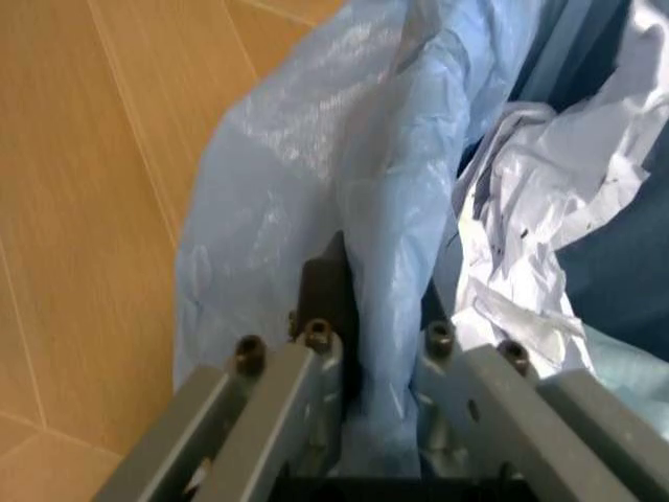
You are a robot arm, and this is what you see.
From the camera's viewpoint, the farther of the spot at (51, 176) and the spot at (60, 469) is the spot at (51, 176).
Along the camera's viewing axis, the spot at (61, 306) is 31.0 cm out.
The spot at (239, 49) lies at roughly 39.8 cm from the camera.
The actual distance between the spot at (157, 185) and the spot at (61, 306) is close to 11.9 cm.
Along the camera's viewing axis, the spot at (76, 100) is 36.4 cm out.
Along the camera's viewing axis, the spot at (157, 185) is 34.7 cm out.
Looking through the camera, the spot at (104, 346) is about 30.7 cm away.
